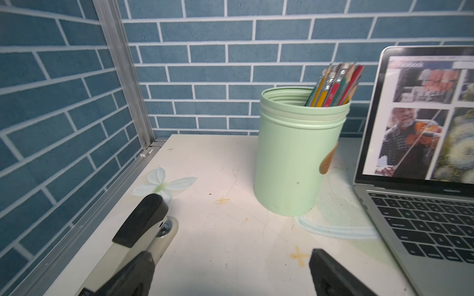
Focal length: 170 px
[INFO] in-plane offset from the gripper axis to the pencil cup located at 300,131: right by 3.0 inches / up by 1.1 inches
[INFO] fingertips to the pencil cup located at 300,131 along approach axis: 4.6 inches
[INFO] the laptop located at 413,180 horizontal offset from tool tip: right by 12.2 inches
